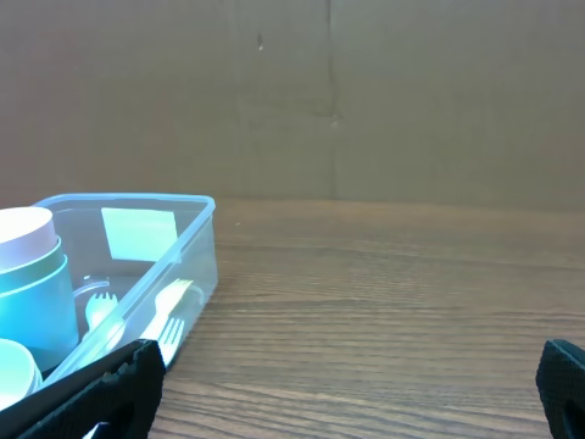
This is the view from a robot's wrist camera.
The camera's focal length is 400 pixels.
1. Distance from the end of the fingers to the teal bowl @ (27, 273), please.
29.9 cm, roughly.
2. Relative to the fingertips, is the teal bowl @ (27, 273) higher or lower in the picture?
The teal bowl @ (27, 273) is higher in the picture.
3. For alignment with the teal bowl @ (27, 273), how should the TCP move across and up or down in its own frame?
Go 23.2 cm to the left and 8.4 cm down.
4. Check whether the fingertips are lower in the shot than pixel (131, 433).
No.
